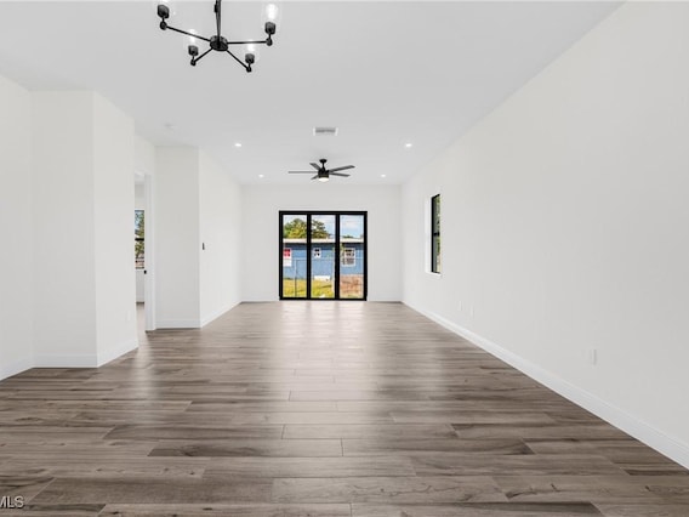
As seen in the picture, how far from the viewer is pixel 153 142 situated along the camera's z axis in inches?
221

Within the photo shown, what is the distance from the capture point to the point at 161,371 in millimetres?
3666

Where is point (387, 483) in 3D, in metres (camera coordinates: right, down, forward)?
(0.21, 1.10, 1.91)

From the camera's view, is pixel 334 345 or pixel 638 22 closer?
pixel 638 22

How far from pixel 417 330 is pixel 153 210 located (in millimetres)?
4363

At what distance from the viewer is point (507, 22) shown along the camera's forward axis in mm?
2761

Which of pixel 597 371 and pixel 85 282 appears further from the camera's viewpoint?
pixel 85 282

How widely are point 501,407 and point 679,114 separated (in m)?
2.11

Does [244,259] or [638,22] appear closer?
[638,22]

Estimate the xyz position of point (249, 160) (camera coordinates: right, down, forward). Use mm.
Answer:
(-1677, -1714, 6760)

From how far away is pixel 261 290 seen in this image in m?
9.35

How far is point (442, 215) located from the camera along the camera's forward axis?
20.7ft

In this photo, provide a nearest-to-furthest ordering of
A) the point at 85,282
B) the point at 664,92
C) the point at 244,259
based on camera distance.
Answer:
the point at 664,92, the point at 85,282, the point at 244,259

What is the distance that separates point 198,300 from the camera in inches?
232

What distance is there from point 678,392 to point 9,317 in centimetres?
509

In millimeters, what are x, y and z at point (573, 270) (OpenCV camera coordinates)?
(1747, 88, 3052)

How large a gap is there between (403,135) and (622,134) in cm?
308

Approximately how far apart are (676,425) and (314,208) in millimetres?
7984

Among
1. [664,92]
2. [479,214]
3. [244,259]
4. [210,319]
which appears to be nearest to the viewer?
[664,92]

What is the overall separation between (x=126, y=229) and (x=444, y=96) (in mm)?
3823

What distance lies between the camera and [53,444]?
221cm

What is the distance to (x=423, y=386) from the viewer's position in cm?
333

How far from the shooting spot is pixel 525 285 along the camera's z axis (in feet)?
12.2
